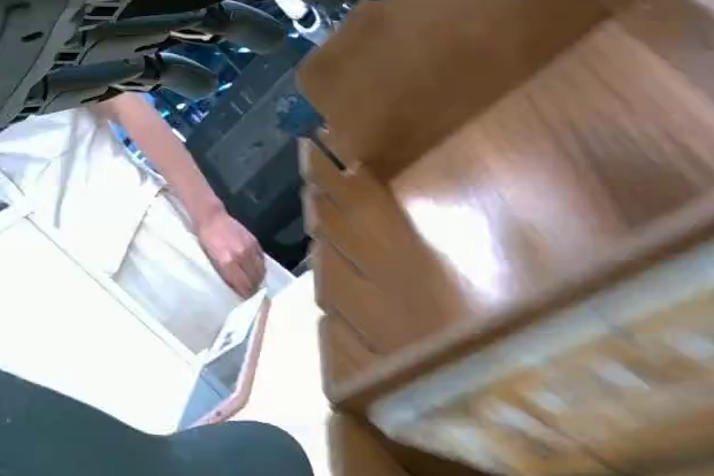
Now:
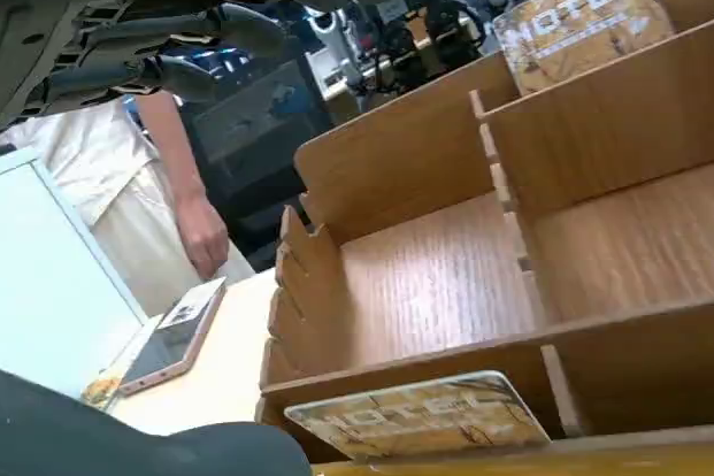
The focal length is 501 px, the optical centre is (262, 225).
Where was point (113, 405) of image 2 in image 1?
hidden
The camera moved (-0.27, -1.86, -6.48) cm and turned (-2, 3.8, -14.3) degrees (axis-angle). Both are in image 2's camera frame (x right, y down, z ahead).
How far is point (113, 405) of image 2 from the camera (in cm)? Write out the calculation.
Match in image 1: hidden, so can't triangulate
Depth ≈ 45.0 cm
